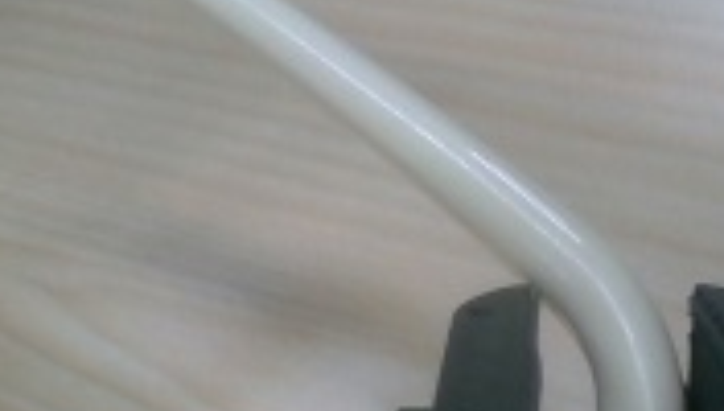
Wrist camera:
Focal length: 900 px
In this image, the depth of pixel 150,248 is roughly 227 mm.
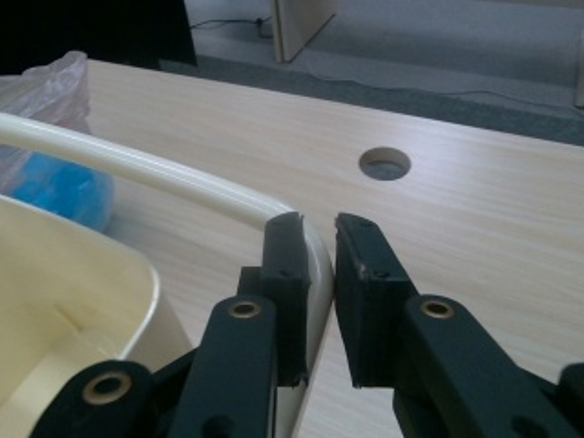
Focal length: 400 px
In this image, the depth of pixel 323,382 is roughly 261 mm.
